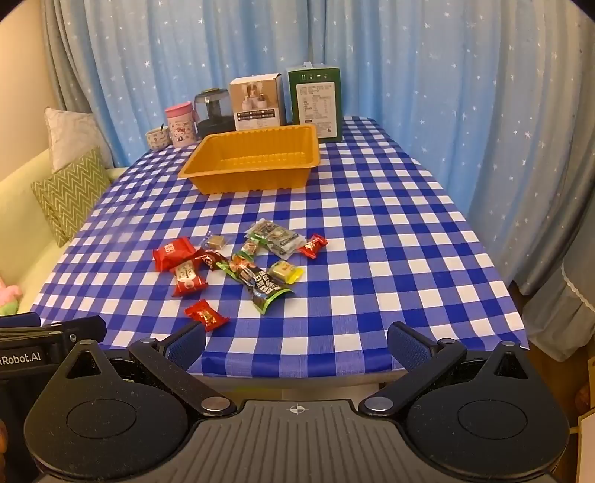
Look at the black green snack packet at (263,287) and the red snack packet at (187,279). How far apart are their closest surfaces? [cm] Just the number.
3.6
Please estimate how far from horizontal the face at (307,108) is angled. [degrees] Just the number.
89
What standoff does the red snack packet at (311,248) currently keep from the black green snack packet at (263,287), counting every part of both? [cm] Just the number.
6.4
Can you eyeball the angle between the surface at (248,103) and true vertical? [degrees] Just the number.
2
